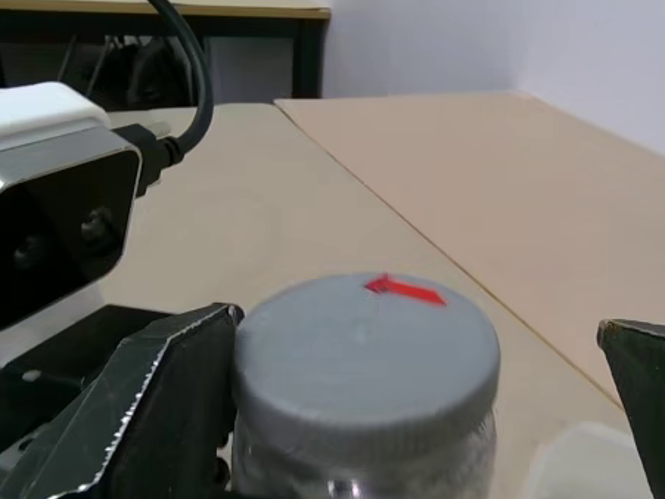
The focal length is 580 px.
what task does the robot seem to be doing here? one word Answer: Unscrewing
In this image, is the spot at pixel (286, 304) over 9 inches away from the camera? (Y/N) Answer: N
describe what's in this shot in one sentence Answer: A clear jar with a grey screw lid marked by a red arrow sits between dark gripper fingers on a pale tabletop, with a cabled camera-like device at the left.
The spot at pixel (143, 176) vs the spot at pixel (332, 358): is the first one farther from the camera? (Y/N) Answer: Y
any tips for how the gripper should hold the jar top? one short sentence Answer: Center the fingers on opposite sides of the ribbed rim and close gently before twisting.
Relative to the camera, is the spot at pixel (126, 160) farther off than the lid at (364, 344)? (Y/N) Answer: Y
